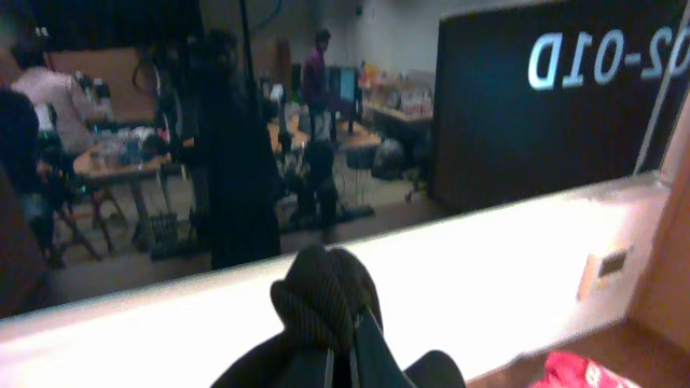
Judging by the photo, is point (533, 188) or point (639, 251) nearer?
point (533, 188)

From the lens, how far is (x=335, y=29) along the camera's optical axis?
1.597ft

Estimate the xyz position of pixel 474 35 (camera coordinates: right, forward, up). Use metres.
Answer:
(0.203, 0.547, 0.252)

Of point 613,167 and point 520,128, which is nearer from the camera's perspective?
point 520,128

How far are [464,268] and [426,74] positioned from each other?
352 mm

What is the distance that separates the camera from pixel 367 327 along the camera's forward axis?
0.076 metres

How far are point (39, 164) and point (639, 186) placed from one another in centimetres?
108.5

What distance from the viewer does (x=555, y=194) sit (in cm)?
70.1

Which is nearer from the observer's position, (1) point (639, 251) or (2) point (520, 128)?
(2) point (520, 128)

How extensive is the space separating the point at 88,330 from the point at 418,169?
529mm

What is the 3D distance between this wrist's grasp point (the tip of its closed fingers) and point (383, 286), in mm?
515

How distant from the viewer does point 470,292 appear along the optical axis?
677 mm

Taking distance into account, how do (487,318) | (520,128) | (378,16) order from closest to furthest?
(378,16)
(520,128)
(487,318)

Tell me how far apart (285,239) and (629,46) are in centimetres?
70.4

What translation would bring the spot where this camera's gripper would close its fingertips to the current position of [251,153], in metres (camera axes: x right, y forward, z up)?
(-0.136, 0.412, 0.094)

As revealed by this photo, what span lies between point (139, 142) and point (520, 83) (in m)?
0.599

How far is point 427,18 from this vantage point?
52.0 centimetres

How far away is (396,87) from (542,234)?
1.388ft

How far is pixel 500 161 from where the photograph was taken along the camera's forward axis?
2.087ft

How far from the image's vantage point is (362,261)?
22.05 inches

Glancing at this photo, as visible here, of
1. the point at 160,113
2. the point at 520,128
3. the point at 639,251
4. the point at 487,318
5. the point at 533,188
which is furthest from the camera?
the point at 639,251

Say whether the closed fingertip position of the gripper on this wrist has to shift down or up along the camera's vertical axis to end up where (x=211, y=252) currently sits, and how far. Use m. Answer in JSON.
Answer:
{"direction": "down", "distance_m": 0.054}

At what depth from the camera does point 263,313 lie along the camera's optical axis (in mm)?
529

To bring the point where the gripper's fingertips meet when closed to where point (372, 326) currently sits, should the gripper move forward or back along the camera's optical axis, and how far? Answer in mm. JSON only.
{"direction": "back", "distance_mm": 19}

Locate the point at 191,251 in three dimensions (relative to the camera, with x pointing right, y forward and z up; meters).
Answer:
(-0.231, 0.520, -0.085)

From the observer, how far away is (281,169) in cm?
52.7

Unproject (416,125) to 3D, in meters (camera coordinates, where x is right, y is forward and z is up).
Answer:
(0.115, 0.572, 0.113)
